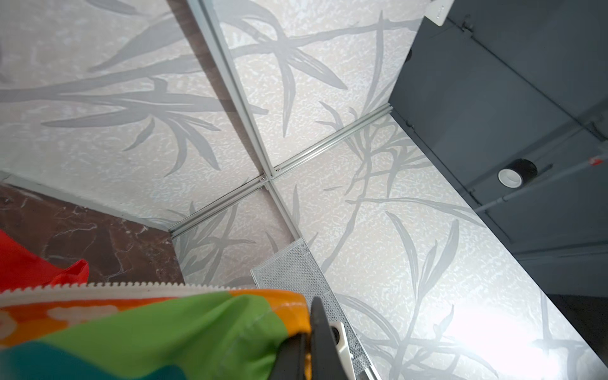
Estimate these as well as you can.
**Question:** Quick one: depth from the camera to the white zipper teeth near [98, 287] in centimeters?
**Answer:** 9.2 centimeters

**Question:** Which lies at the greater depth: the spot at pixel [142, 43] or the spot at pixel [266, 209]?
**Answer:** the spot at pixel [266, 209]

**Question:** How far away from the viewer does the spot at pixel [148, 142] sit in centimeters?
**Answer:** 45.8 centimeters

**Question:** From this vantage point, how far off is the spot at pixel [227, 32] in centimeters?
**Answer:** 37.2 centimeters

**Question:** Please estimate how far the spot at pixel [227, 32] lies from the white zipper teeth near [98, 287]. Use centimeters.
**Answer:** 41.0 centimeters

